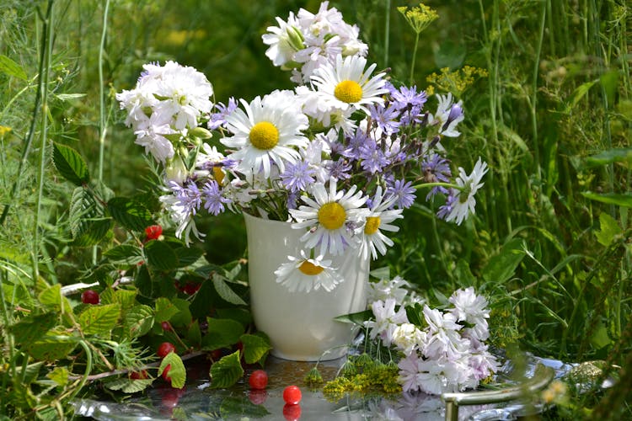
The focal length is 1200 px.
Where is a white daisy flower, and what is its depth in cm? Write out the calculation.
Pixel: (265, 135)
Edge pixels: (227, 146), (307, 123)
Size in pixels = √((307 - 227)² + (146 - 123)²) = 83 px
Physical size ≈ 5.3 cm
Distance = focal length · physical size / size in pixels = 1200 · 5.3 / 83 = 76.6 cm
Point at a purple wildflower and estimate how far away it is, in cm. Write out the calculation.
Pixel: (436, 173)
Edge pixels: (436, 153), (436, 194)
Size in pixels = 194 - 153 = 41 px
Physical size ≈ 2.8 cm
Distance = focal length · physical size / size in pixels = 1200 · 2.8 / 41 = 82.0 cm
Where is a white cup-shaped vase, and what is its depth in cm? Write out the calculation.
Pixel: (301, 308)
Edge pixels: (243, 214), (341, 355)
Size in pixels = √((341 - 243)² + (355 - 214)²) = 172 px
Physical size ≈ 11.9 cm
Distance = focal length · physical size / size in pixels = 1200 · 11.9 / 172 = 83.0 cm
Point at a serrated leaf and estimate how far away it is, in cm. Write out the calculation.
Pixel: (50, 349)
Edge pixels: (25, 349), (76, 346)
Size in pixels = √((76 - 25)² + (349 - 346)²) = 51 px
Physical size ≈ 3.2 cm
Distance = focal length · physical size / size in pixels = 1200 · 3.2 / 51 = 75.3 cm
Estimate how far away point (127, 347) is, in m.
0.778
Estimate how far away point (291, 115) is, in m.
0.759
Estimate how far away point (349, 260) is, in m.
0.817
